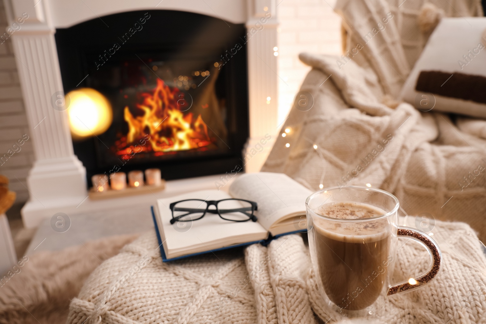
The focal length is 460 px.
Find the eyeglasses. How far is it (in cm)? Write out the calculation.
Position in the image: (220, 209)
Opposite edges: (171, 209), (257, 208)
Size in the image = √((257 − 171)² + (209 − 208)²) = 86 px
True size ≈ 13.3 cm
Distance = focal length × true size / size in the image = 460 × 13.3 / 86 = 71.1 cm
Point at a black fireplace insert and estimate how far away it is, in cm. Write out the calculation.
Position in the image: (160, 90)
Opposite edges: (55, 35), (246, 138)
Size in the image = √((246 − 55)² + (138 − 35)²) = 217 px
True size ≈ 76.0 cm
Distance = focal length × true size / size in the image = 460 × 76.0 / 217 = 161.1 cm
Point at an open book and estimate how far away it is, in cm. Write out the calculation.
Position in the image: (234, 233)
Opposite edges: (158, 238), (311, 192)
Size in the image = √((311 − 158)² + (238 − 192)²) = 160 px
True size ≈ 23.4 cm
Distance = focal length × true size / size in the image = 460 × 23.4 / 160 = 67.3 cm
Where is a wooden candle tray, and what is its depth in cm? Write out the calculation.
Position in the image: (126, 191)
Opposite edges: (90, 196), (165, 186)
Size in the image = √((165 − 90)² + (196 − 186)²) = 76 px
True size ≈ 26.2 cm
Distance = focal length × true size / size in the image = 460 × 26.2 / 76 = 158.6 cm
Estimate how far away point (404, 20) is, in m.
1.253
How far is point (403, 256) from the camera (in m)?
0.588
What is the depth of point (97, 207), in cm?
158.4
